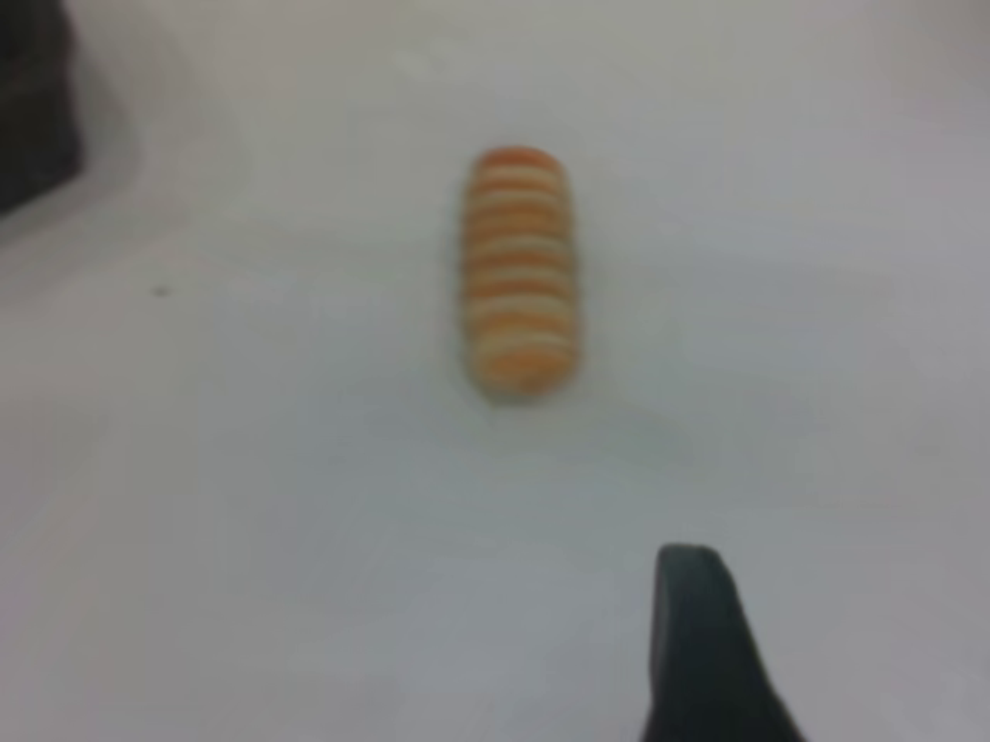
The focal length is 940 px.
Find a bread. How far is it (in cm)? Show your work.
Position in the image: (520, 266)
Edges: (460, 273), (577, 273)
Span in the image = 577 − 460 = 117 px
Real span ≈ 6.2 cm
Depth = focal length × real span ÷ span in the image = 940 × 6.2 ÷ 117 = 49.8 cm
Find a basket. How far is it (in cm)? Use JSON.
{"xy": [33, 110], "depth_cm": 51.1}
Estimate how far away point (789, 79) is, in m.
0.600
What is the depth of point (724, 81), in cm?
60.0
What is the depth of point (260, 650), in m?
0.437
